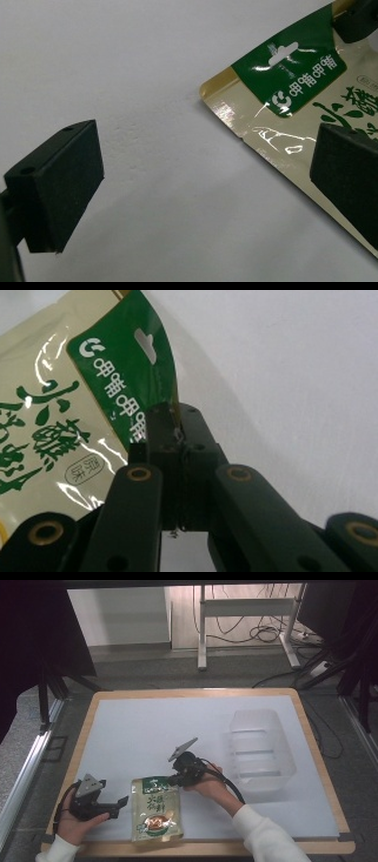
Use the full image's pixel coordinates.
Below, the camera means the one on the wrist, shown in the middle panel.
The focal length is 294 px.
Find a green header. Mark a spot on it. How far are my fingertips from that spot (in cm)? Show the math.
Where the fingertips would meet: pixel (169, 427), depth ≈ 11.2 cm
Green header: pixel (130, 376), depth ≈ 13.0 cm
Forward = object depth - fingertip depth = 13.0 - 11.2 = 1.8 cm
Right of the fingertips ≈ -1.5 cm
Down from the fingertips ≈ -2.2 cm
Straight-line distance = sqrt(forward^2 + right^2 + down^2) = sqrt(1.8^2 + (-1.5)^2 + (-2.2)^2) = 3.2 cm
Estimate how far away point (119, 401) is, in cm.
12.7
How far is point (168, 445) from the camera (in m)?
0.08
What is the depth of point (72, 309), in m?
0.16
